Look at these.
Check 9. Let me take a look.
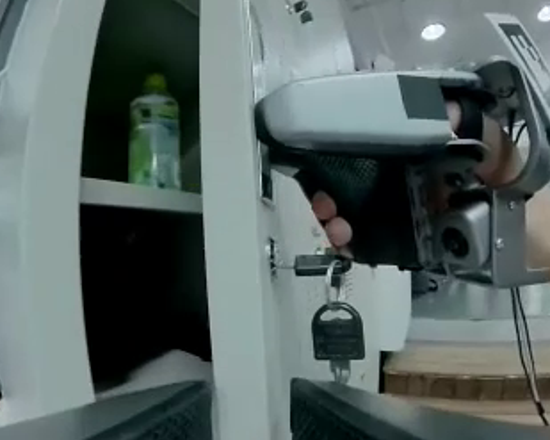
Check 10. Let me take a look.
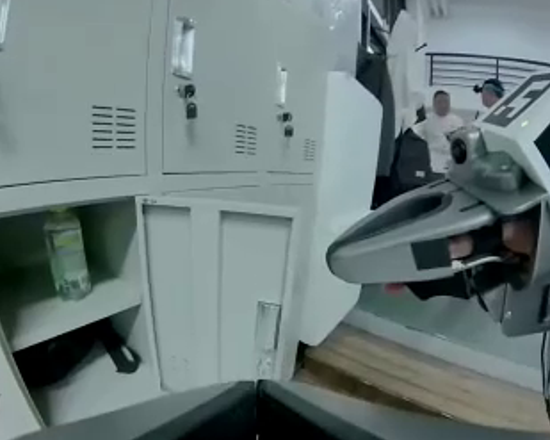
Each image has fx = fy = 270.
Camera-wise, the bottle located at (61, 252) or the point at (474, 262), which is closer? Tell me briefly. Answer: The point at (474, 262), I think.
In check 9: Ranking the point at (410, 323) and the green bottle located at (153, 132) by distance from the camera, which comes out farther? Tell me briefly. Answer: That would be the point at (410, 323).
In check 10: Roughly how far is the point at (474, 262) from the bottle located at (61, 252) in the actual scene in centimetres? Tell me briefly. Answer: The distance is about 58.7 cm.
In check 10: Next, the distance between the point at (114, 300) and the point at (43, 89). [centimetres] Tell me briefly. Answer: ~39.0 cm
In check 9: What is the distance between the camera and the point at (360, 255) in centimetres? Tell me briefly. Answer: 15.2 cm, roughly.
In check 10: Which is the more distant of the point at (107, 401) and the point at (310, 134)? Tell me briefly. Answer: The point at (310, 134) is further.
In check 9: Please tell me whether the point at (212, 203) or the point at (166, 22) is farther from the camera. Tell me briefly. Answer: Probably the point at (166, 22).
